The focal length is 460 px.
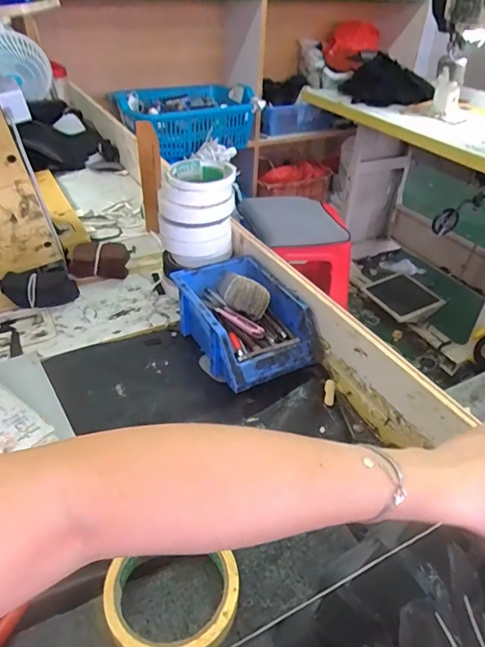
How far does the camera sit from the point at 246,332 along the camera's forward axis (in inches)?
22.07

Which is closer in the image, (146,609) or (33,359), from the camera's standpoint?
(146,609)

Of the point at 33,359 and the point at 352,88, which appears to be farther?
the point at 352,88

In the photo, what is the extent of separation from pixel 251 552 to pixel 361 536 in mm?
92

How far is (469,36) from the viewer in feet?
5.343

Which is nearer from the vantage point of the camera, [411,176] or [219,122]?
[219,122]

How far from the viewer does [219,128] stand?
6.597 feet

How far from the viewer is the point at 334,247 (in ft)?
5.505

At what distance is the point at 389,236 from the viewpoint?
8.871 ft

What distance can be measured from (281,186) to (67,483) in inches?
91.57

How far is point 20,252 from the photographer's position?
67.6 cm

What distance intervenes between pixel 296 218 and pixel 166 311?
1262 millimetres

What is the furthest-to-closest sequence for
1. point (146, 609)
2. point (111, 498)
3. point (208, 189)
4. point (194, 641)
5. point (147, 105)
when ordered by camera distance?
point (147, 105) → point (208, 189) → point (146, 609) → point (194, 641) → point (111, 498)

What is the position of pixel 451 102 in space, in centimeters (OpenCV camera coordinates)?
(81.4, -85.8, 178.8)

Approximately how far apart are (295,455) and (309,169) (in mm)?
2398

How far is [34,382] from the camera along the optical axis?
0.529 metres

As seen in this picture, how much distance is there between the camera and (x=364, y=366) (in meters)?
0.495

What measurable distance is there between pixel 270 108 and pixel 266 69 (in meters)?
0.264

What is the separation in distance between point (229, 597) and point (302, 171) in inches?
92.66

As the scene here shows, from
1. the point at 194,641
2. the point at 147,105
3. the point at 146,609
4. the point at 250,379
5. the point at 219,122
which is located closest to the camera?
the point at 194,641

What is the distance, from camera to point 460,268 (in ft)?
6.874

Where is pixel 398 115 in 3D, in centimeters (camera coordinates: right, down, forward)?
(67.2, -89.3, 197.7)

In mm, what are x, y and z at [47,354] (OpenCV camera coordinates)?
(-247, 40, 585)
